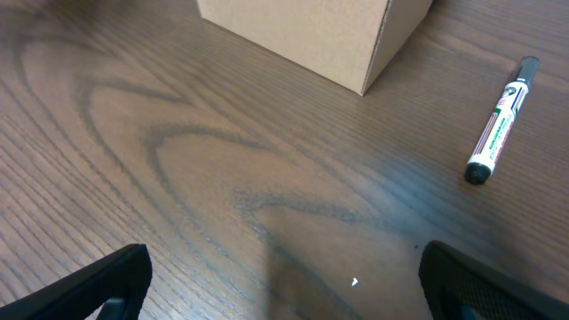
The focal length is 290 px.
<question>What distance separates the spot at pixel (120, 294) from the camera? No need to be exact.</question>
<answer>The depth of the spot at pixel (120, 294) is 8 cm.</answer>
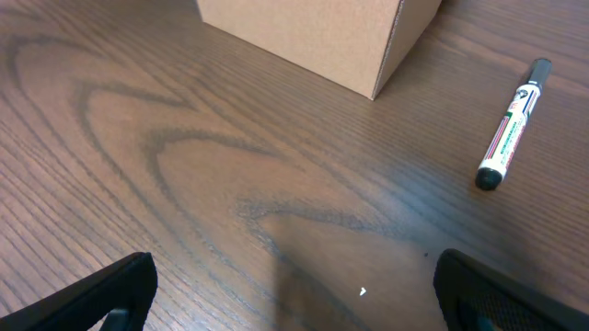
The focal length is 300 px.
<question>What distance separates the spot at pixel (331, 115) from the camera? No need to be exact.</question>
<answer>The depth of the spot at pixel (331, 115) is 24 cm.</answer>
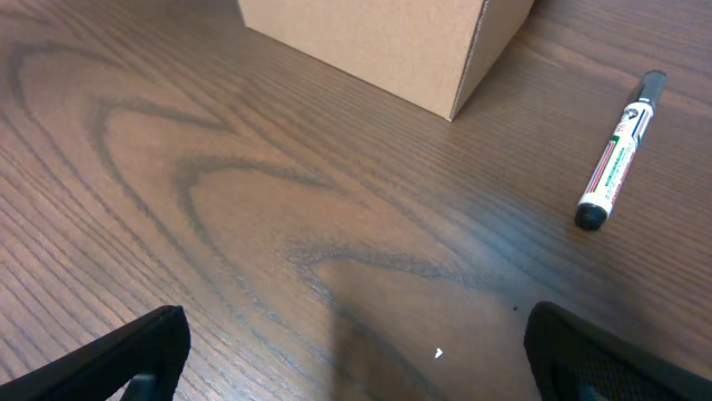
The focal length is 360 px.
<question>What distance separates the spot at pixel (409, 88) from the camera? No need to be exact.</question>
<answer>The depth of the spot at pixel (409, 88) is 24 cm.</answer>
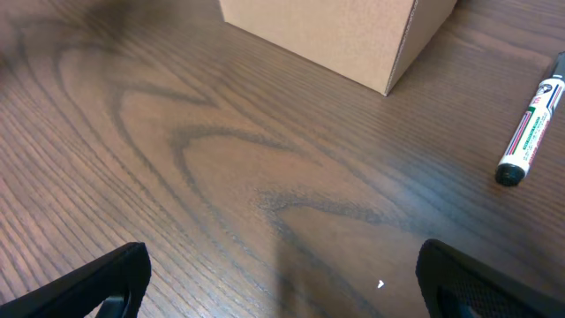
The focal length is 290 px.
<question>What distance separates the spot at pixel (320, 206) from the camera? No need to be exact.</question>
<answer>The depth of the spot at pixel (320, 206) is 20 cm.</answer>
